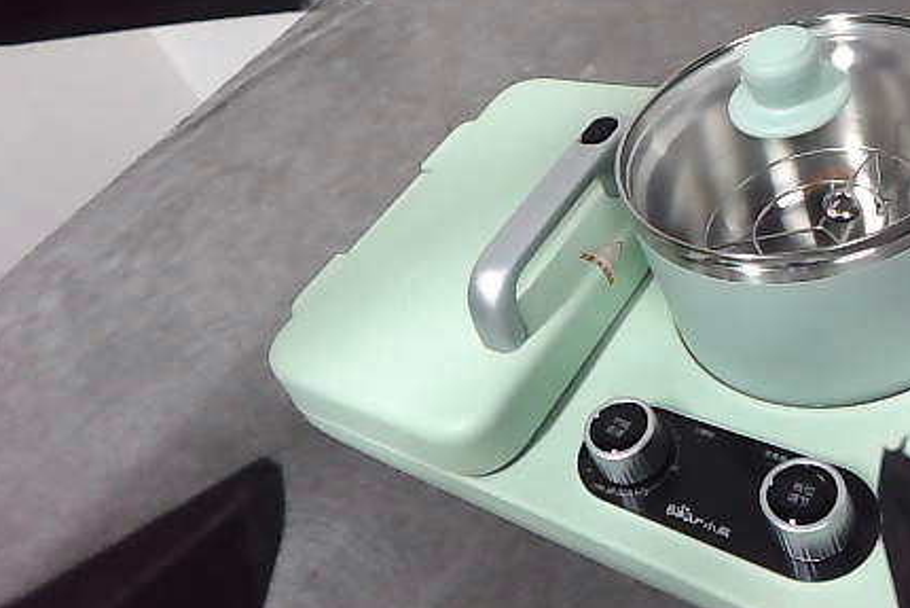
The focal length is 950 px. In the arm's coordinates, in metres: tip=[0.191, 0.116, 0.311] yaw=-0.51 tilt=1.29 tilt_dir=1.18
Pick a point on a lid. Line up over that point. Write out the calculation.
Lid: pixel (809, 149)
Spot straight below the gripper: below the image
Gap right in the image ≈ 0.047 m
Gap up in the image ≈ 0.248 m
Image right, in the arm's axes = (cos(yaw), sin(yaw)) = (cos(-0.51), sin(-0.51)) = (0.873, -0.488)
Image up, in the arm's axes = (-sin(yaw), cos(yaw)) = (0.488, 0.873)
Move = gap right × image right + gap up × image up = 0.047 × (0.873, -0.488) + 0.248 × (0.488, 0.873) = (0.162, 0.194) m
New position = tip + move = (0.191, 0.116) + (0.162, 0.194) = (0.353, 0.310) m
Length of the move = √(0.162² + 0.194²) = 0.253 m
Lined up to begin with (within 0.02 m)? 0.253 ≥ 0.02, so no
